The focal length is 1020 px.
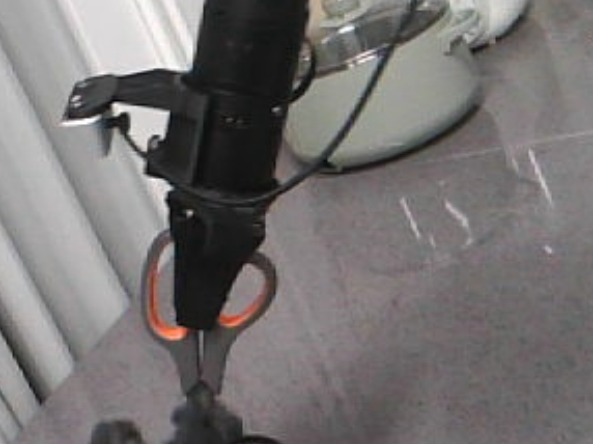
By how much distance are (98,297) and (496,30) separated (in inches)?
28.28

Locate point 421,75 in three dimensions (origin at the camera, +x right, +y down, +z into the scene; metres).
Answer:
(0.146, -0.173, 1.237)

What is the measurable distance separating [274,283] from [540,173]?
0.59 metres

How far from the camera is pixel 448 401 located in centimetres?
79.9

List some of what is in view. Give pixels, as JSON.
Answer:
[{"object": "white cooker pot", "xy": [401, 61]}]

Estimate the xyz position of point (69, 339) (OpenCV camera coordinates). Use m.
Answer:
(-0.253, 0.132, 1.125)

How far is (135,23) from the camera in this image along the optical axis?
4.090 ft

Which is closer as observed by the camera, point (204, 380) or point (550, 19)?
point (204, 380)

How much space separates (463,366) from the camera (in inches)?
32.76

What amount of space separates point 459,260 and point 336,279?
12.2cm

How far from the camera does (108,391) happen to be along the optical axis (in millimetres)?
989

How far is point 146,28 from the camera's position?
126.5cm

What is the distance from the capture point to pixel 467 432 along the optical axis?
757 millimetres

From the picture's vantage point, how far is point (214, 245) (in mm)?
544

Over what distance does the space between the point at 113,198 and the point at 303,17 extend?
2.348 ft

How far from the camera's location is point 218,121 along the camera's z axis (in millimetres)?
525

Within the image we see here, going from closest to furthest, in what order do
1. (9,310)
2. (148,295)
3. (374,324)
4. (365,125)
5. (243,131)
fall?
1. (243,131)
2. (148,295)
3. (374,324)
4. (9,310)
5. (365,125)

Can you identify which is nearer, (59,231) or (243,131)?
(243,131)
